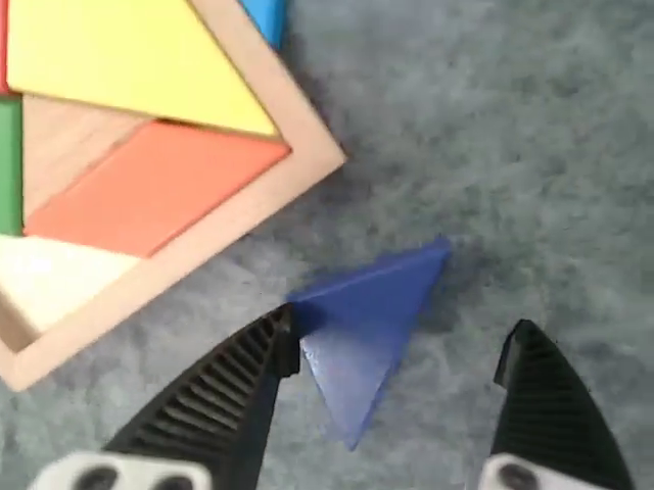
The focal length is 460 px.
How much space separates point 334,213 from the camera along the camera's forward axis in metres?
0.121

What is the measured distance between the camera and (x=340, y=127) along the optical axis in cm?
11.5

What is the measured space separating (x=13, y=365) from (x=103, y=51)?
93mm

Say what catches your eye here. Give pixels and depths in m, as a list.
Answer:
- grey counter [491, 123]: 0.111 m
- wooden tray [185, 246]: 0.118 m
- dark blue triangle [363, 322]: 0.119 m

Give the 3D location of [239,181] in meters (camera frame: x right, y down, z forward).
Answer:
(-0.024, -0.016, 0.111)

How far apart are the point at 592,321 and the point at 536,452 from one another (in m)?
0.053

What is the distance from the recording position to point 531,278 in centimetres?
11.8

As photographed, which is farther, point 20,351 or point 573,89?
point 20,351

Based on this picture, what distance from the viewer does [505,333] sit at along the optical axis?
12.2 cm

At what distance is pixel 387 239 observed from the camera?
0.120 metres

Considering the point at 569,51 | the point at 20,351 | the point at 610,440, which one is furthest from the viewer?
the point at 20,351

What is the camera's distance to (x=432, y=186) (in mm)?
116

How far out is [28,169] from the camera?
11.7 cm

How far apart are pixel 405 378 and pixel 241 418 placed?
5.7 cm

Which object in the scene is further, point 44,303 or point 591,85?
point 44,303

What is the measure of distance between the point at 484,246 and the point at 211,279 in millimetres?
75

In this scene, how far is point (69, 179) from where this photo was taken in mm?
116

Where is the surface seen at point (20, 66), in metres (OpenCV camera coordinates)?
(-0.076, -0.043, 0.111)
